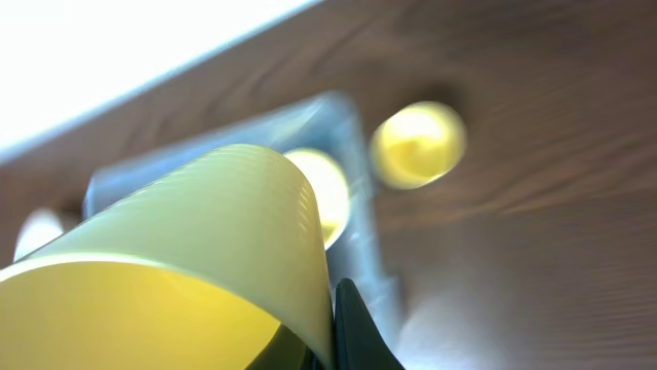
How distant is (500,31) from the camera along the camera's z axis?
375 millimetres

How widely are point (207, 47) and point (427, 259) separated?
0.480 metres

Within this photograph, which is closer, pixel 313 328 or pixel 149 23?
pixel 313 328

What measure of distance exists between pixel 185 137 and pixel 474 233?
47.6 centimetres

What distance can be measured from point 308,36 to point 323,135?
0.526ft

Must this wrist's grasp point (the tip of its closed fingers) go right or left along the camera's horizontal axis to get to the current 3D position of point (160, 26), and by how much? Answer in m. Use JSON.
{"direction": "left", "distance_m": 0.244}

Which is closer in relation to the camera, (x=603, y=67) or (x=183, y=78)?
(x=603, y=67)

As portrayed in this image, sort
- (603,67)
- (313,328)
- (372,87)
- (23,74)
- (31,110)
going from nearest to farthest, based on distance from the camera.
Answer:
(313,328) → (603,67) → (372,87) → (23,74) → (31,110)

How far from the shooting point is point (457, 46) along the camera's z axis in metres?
0.394

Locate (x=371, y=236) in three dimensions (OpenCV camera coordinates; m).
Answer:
(0.057, 0.067, 0.420)

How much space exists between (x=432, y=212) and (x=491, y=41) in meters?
0.207

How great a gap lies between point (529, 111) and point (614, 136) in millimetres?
79

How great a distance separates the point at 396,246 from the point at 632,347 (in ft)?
0.768

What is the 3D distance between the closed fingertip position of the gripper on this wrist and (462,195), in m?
0.325

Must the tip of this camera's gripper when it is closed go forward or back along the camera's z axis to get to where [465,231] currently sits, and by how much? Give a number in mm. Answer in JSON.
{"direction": "forward", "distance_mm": 280}

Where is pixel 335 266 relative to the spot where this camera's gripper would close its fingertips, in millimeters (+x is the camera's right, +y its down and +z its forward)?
(13, 73, 340)

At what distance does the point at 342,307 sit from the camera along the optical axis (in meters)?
0.076

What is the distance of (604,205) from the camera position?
32.3 centimetres

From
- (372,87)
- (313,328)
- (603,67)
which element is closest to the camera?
(313,328)

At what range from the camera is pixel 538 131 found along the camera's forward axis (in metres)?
0.352

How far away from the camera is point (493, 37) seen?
378 mm

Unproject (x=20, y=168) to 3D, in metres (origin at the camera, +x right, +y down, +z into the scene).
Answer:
(-0.749, -0.038, 0.808)

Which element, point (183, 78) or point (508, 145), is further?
point (183, 78)

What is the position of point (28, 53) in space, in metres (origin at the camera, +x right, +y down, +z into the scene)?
(-0.471, -0.205, 0.524)

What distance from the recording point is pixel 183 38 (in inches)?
20.73

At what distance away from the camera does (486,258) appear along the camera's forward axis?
0.364 m

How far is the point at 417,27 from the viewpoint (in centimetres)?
41.6
